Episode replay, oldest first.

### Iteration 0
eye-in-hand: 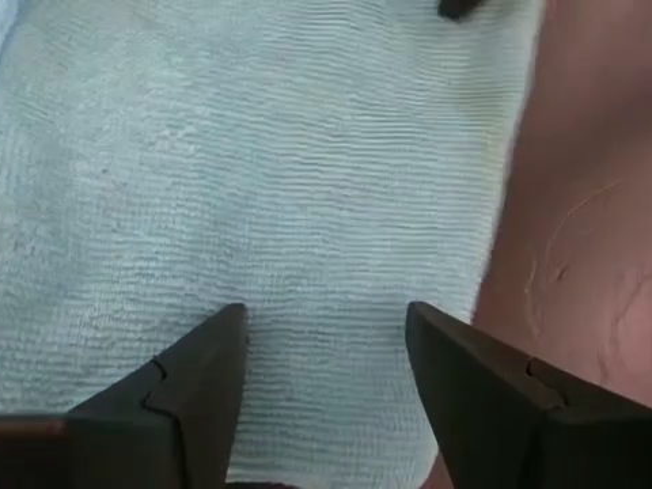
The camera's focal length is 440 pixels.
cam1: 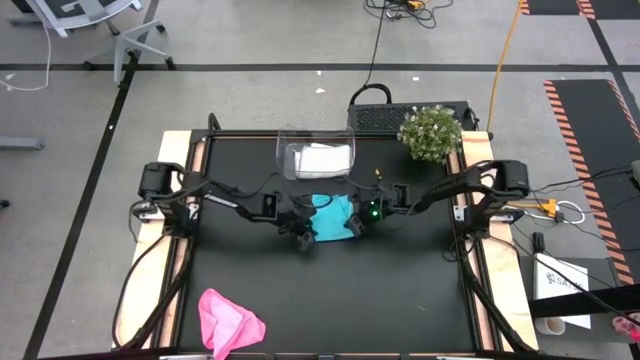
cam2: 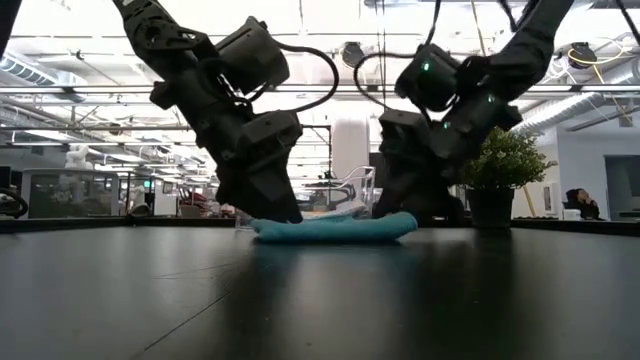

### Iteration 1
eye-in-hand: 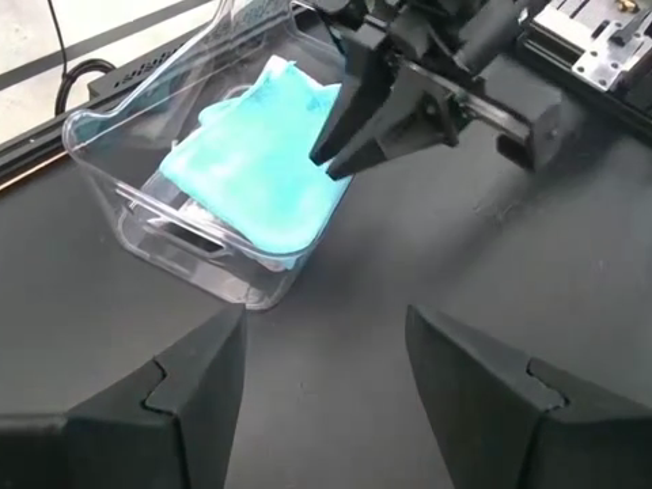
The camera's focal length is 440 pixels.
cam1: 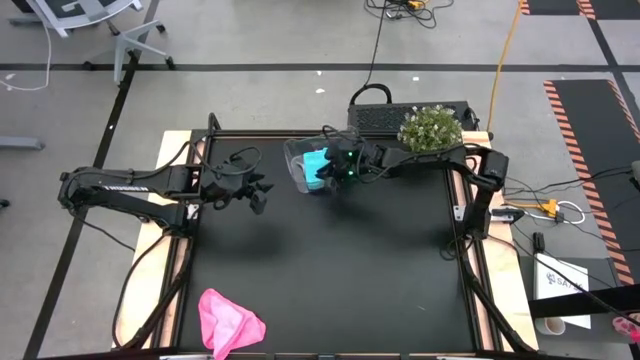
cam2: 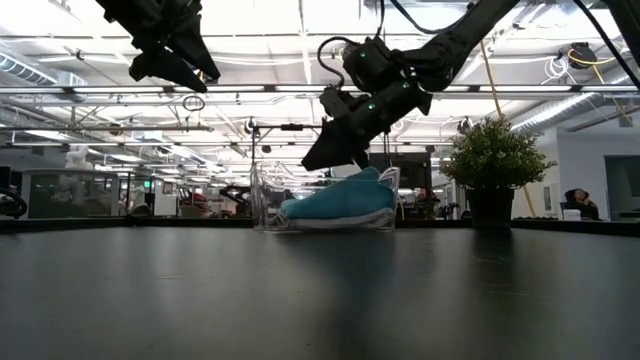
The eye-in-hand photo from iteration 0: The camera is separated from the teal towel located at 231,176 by 12.5 cm.
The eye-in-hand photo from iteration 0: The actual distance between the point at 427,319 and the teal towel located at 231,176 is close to 6.7 cm.
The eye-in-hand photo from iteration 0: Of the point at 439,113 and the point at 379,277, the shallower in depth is the point at 379,277.
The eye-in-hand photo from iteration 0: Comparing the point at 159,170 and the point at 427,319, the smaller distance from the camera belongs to the point at 427,319.
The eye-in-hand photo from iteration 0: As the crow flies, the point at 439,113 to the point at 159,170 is 9.4 cm.
